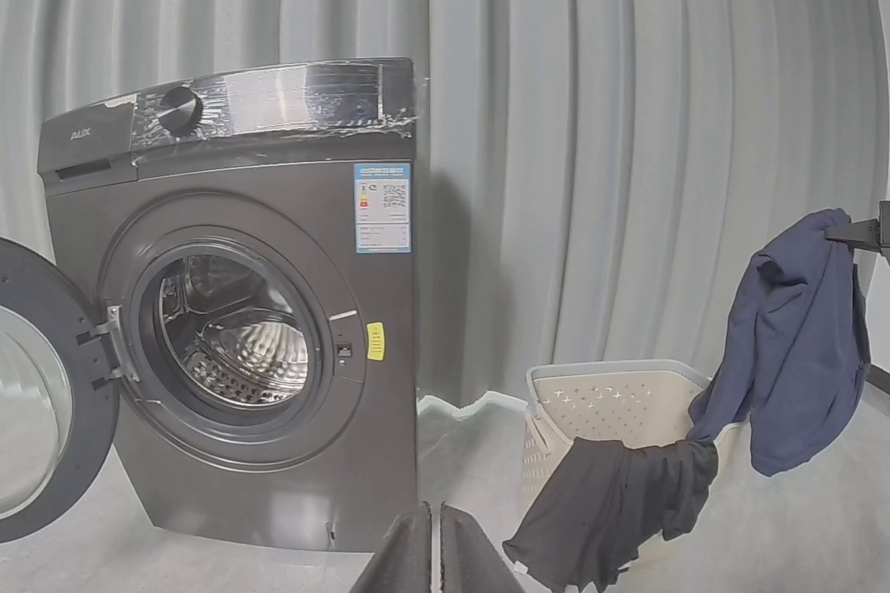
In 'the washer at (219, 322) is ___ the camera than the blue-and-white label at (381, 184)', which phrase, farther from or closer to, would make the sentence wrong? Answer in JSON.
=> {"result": "closer to"}
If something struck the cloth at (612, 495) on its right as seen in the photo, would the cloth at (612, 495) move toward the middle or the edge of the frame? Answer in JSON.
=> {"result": "the middle"}
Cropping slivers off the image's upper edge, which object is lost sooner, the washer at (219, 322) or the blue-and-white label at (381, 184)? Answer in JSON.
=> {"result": "the blue-and-white label"}
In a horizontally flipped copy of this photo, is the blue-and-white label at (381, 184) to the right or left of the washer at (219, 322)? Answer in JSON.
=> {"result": "left"}
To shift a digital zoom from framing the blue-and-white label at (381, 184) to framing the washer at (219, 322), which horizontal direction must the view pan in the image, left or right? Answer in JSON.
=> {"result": "left"}
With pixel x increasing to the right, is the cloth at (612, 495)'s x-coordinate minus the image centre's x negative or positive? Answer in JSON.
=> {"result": "positive"}
